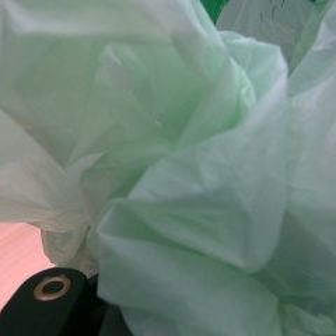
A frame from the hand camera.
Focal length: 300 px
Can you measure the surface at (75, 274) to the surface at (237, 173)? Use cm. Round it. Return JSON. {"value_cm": 4}
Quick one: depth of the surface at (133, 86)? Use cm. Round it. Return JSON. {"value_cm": 8}
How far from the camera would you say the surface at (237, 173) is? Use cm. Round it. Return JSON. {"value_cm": 6}
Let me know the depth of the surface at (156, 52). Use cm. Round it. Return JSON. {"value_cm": 8}
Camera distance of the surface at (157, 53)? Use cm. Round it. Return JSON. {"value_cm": 8}
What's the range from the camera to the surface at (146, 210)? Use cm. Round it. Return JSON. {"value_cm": 6}
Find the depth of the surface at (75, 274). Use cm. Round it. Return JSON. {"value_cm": 7}
